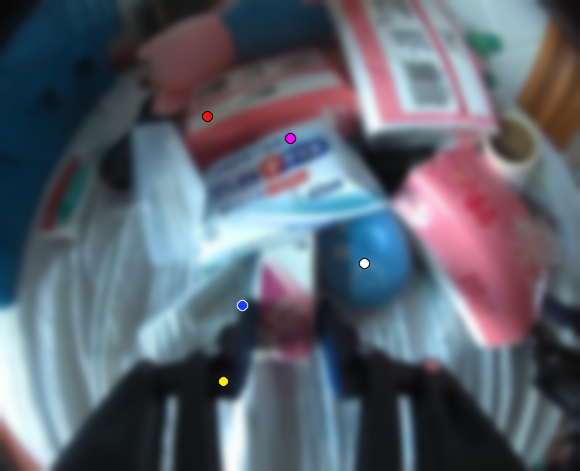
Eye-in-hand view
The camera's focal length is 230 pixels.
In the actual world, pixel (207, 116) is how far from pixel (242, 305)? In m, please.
0.121
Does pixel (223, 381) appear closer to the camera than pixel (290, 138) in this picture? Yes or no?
yes
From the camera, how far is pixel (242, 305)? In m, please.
0.124
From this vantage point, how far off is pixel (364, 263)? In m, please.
0.119
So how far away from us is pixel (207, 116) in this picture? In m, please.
0.130
